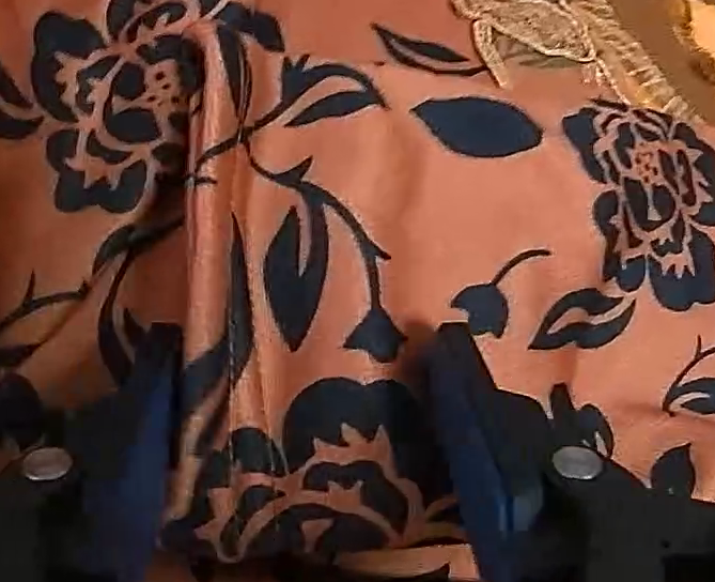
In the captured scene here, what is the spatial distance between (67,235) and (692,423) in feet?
0.502

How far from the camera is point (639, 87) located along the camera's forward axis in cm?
20.2

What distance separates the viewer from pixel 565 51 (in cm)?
19.7

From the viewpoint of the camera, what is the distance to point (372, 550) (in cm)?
12.0

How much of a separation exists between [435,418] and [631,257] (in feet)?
0.271

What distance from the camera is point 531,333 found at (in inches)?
5.73

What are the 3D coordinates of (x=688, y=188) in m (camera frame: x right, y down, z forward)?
(0.100, -0.027, 0.179)

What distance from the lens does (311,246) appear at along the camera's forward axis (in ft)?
0.412

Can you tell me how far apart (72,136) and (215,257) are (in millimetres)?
48

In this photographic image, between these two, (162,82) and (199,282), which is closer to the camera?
(199,282)

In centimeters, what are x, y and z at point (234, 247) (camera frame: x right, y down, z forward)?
(-2.3, -0.8, 12.0)

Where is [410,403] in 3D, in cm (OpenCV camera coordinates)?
(1.0, 2.1, 12.0)

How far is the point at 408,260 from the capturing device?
135 millimetres

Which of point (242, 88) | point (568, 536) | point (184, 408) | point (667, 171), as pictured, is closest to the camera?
point (568, 536)

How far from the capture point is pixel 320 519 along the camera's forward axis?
0.109 m

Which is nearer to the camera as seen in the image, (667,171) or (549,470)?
(549,470)

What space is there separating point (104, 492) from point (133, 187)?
73 mm

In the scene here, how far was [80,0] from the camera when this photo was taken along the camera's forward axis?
5.62 inches

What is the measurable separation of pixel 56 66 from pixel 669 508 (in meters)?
0.147

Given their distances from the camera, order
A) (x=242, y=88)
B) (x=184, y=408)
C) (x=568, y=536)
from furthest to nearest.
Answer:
(x=242, y=88)
(x=184, y=408)
(x=568, y=536)

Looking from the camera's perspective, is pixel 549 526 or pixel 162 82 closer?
pixel 549 526

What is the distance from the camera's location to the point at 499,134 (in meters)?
0.157

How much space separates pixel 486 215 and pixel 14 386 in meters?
0.105
